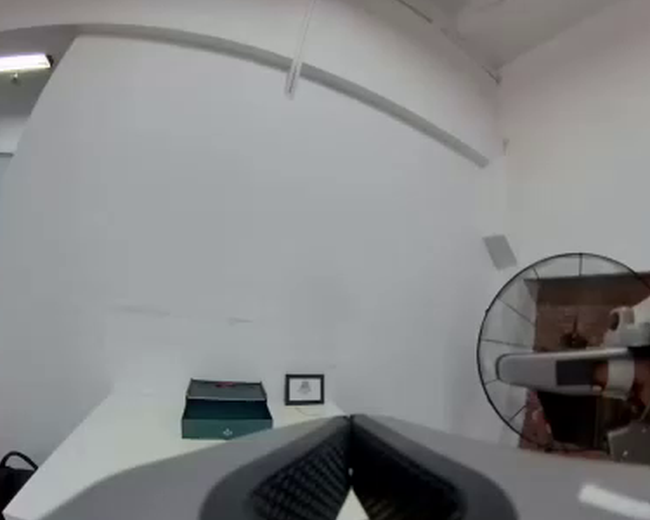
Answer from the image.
Operator: Estimate the distance between the camera and the box at (226, 411). Tell me briefly.
Robot: Roughly 67 cm from the viewpoint.
Operator: camera to pixel (208, 286) distance pls
Tell me briefly.
Robot: Roughly 84 cm.
Operator: What is the direct line distance between the box at (226, 411) and pixel (503, 196)? Answer in a sentence.
Robot: It comes to 190 cm.
Operator: Which is nearer to us in this shot, pixel (115, 420) or pixel (281, 345)? Tell me briefly.
Robot: Pixel (115, 420), I think.
Operator: Pixel (281, 193) — depth? Answer in a sentence.
Robot: It's 97 cm away.
Operator: For this image, determine the depth of pixel (503, 196). Tell me briefly.
Robot: Somewhere near 150 cm.
Operator: Say whether pixel (356, 97) is located less than 200 cm from the camera that shot this. True or false?
Robot: True.
Operator: Could you work out the distance between pixel (182, 132) and pixel (208, 286)? Answer in a sentence.
Robot: That's roughly 57 cm.
